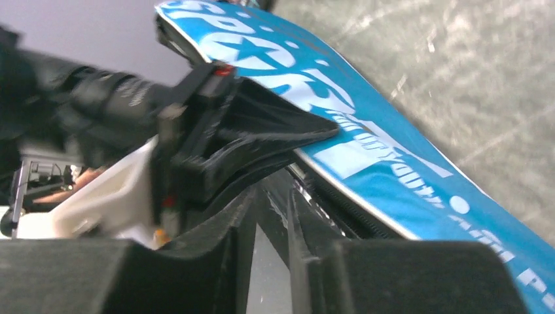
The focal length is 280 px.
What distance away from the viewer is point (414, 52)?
37.0 cm

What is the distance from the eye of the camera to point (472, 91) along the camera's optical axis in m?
0.314

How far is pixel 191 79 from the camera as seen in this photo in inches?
6.44

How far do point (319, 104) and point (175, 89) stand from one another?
0.442 ft

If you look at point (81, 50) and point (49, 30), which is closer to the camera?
point (49, 30)

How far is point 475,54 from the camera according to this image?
31.7cm

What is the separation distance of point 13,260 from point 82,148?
0.479 feet

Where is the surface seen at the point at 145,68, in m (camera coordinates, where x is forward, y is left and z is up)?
(0.710, 0.345, 0.220)

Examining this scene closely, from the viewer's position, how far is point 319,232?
8.8cm

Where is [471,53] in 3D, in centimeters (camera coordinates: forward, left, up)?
(32.0, -21.5, 11.6)

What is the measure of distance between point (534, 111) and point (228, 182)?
12.00 inches

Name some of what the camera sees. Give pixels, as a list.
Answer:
- blue bag (366, 137)

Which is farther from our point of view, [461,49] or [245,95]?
[461,49]

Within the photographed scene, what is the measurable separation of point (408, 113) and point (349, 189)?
232 millimetres

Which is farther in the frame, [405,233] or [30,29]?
[30,29]

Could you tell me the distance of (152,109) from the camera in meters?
0.147

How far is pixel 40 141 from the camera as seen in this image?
5.66 inches

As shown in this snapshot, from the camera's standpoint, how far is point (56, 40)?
0.590 m
